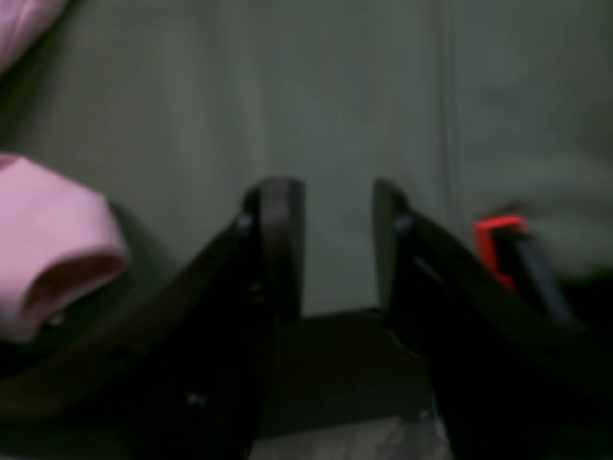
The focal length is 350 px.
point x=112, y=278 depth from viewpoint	8.3 in.
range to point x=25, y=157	8.2 in.
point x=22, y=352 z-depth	7.4 in.
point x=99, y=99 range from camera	8.3 in.
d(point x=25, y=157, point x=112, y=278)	3.3 in.
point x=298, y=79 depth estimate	8.4 in.
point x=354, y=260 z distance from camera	8.4 in.
